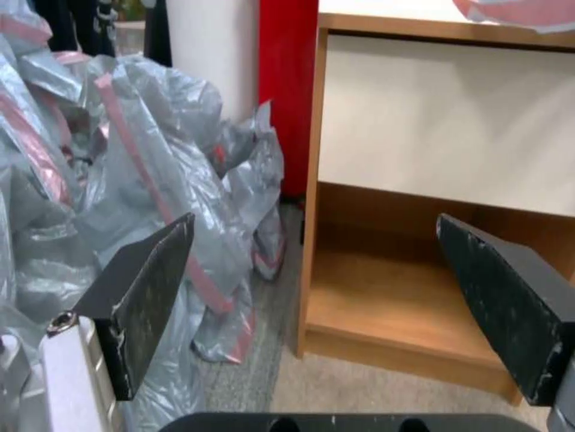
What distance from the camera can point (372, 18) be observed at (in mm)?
329

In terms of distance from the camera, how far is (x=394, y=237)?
2.436 ft

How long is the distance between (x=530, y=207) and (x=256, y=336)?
479 mm

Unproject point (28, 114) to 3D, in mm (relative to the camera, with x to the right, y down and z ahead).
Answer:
(-418, -124, 466)

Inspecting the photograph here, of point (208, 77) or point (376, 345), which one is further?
point (208, 77)

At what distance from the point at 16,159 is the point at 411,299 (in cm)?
70.5

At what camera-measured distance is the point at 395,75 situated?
358 millimetres

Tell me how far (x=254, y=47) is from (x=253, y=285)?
23.48 inches

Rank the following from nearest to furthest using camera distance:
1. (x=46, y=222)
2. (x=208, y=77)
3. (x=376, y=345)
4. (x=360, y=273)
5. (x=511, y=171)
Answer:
(x=511, y=171) < (x=46, y=222) < (x=376, y=345) < (x=360, y=273) < (x=208, y=77)

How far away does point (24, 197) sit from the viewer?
0.412 meters

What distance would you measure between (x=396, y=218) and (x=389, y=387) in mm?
330

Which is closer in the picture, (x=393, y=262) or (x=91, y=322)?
(x=91, y=322)

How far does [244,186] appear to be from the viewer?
788mm

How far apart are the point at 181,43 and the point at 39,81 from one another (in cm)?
41.7

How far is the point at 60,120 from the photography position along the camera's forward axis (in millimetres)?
658

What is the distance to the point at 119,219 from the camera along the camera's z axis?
436 millimetres

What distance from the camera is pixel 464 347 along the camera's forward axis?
507 mm

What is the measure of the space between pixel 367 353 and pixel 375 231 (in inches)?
11.15

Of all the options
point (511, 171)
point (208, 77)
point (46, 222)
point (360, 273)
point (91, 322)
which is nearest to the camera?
point (91, 322)

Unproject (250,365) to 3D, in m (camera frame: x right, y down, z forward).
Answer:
(-0.072, 0.207, 0.549)

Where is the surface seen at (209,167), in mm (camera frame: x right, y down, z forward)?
(-148, -71, 552)

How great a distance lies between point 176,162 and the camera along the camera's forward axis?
41.1 cm

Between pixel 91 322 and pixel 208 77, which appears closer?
pixel 91 322
